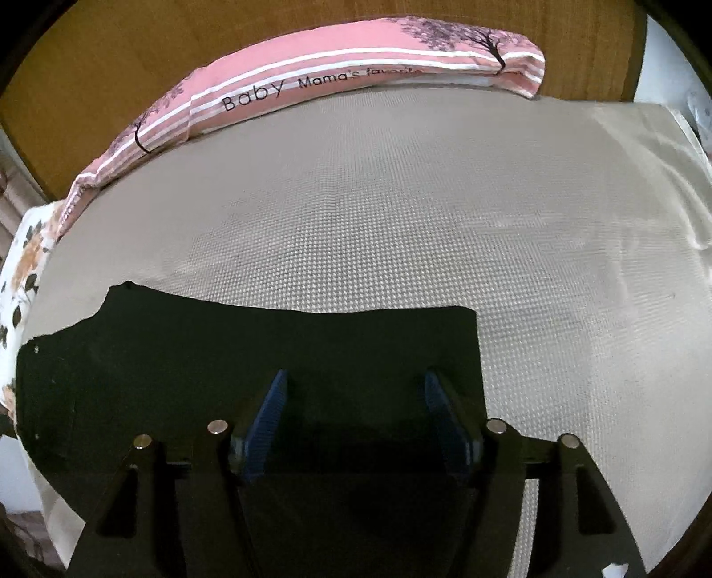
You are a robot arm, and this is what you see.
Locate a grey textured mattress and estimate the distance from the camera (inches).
<401, 200>, 7.6 inches

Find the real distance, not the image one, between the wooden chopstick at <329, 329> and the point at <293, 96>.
I don't see a wooden chopstick.

